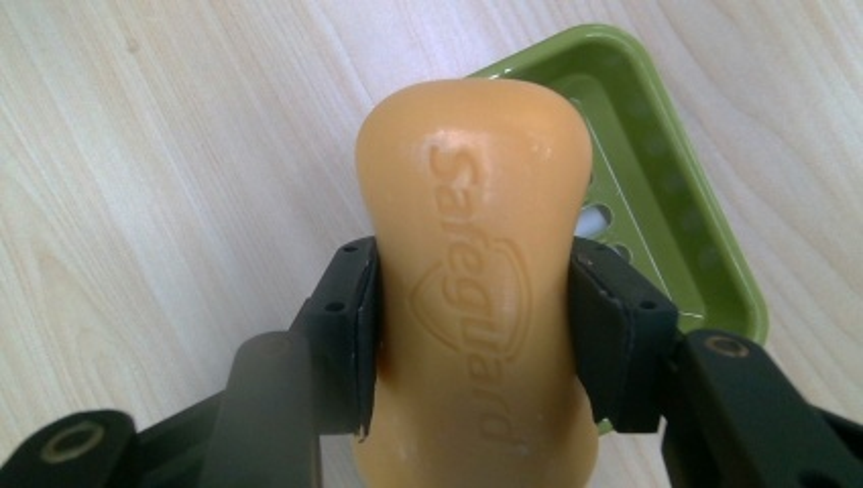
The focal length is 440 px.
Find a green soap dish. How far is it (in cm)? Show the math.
Pixel: (674, 194)
Opposite edges: (542, 41), (766, 334)
Size in pixels = √((766 − 542)² + (334 − 41)²) = 369 px
Actual size ≈ 12.4 cm
Distance = focal length × actual size / size in pixels = 440 × 12.4 / 369 = 14.8 cm
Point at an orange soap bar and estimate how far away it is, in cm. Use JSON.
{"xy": [473, 285], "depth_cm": 7.9}
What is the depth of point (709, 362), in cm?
6.2
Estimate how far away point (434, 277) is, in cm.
8.0
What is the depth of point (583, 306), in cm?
8.2
